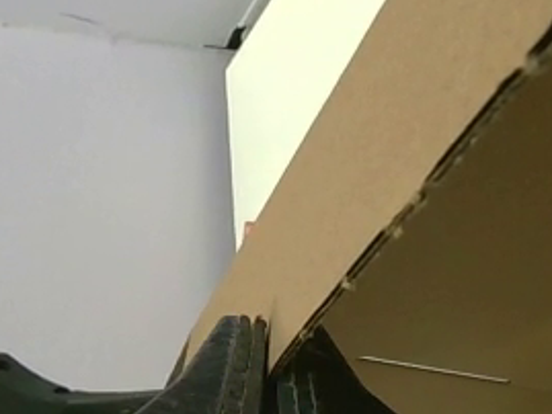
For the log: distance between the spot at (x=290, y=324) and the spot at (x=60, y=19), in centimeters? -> about 80.1 cm
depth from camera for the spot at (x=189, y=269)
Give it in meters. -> about 0.863 m
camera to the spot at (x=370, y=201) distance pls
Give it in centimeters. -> about 11.0 cm
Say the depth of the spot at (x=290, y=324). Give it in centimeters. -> about 12.6 cm
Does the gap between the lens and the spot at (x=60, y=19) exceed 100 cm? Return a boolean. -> false
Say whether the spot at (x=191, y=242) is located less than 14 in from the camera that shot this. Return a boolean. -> false
